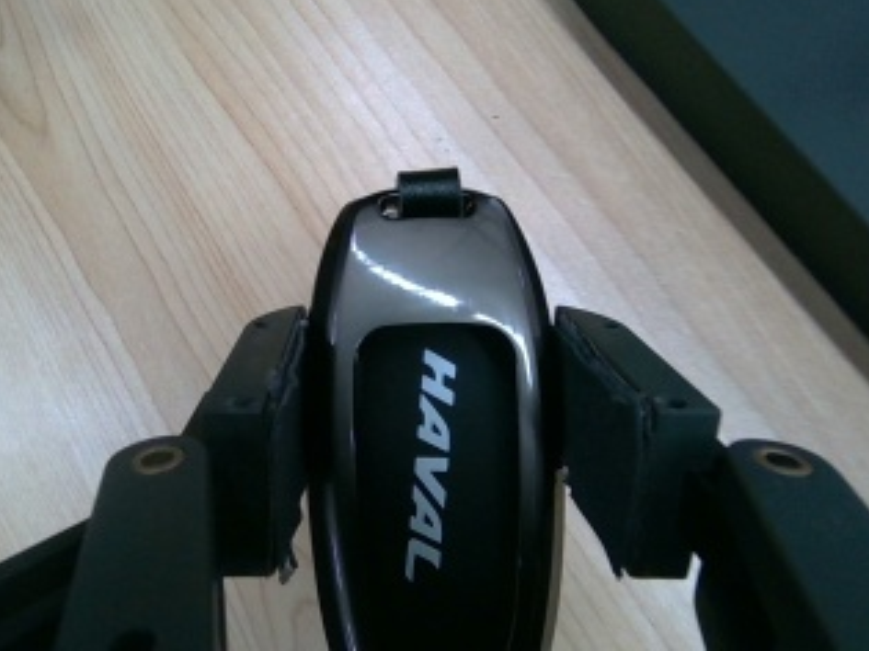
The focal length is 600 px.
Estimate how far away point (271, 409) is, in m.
0.071
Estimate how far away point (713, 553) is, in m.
0.065
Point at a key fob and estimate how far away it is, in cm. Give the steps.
Pixel: (431, 448)
Opposite edges: (310, 414), (542, 407)
Size in the image = √((542 − 310)² + (414 − 407)²) = 232 px
True size ≈ 3.2 cm
Depth = focal length × true size / size in the image = 600 × 3.2 / 232 = 8.3 cm
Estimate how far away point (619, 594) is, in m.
0.156
